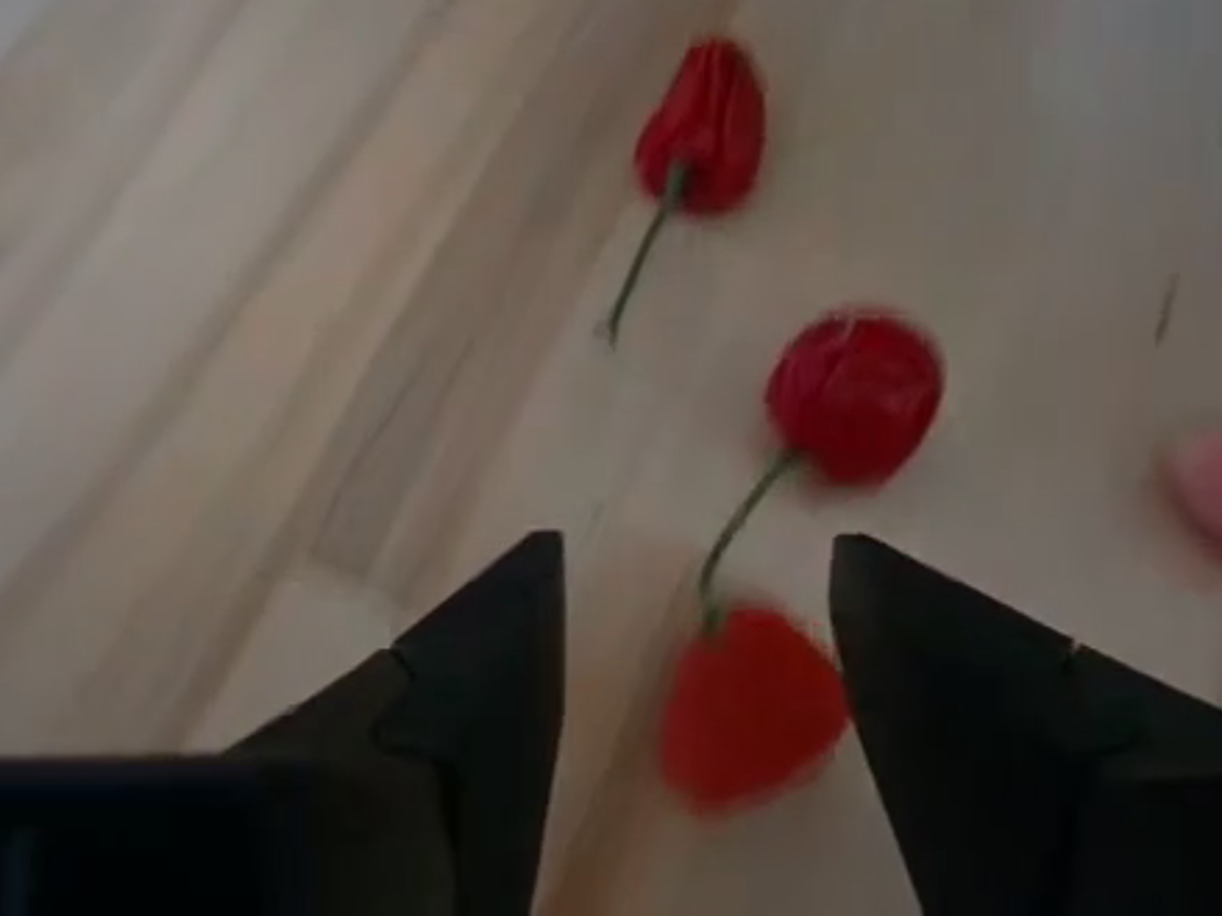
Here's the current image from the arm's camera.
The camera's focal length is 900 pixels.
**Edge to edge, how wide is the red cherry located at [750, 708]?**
Just about 1.0 inches.

